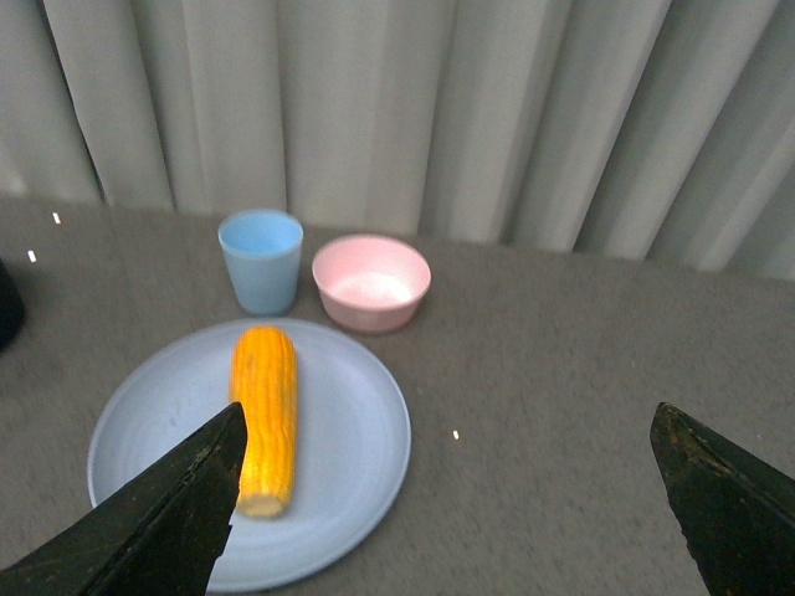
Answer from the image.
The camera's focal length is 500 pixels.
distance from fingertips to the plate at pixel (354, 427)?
12.3 inches
